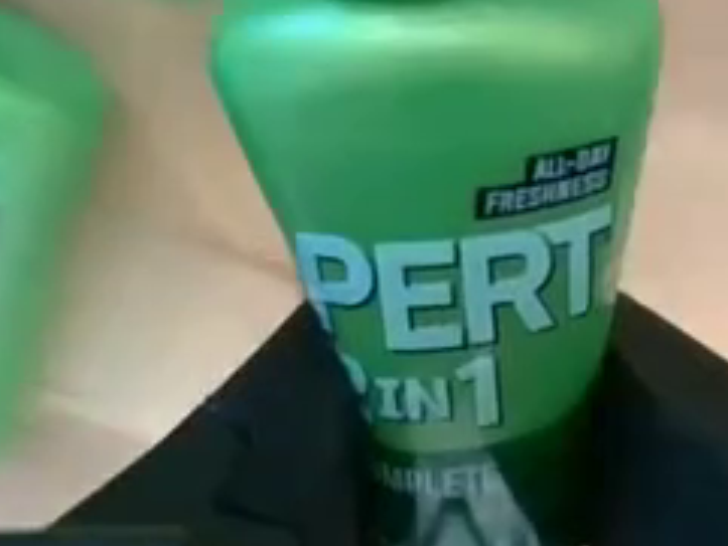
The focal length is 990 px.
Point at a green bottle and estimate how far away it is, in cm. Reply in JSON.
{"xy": [439, 236], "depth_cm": 6.9}
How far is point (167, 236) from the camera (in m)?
0.17
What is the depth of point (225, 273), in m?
0.17
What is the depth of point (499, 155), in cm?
6.7
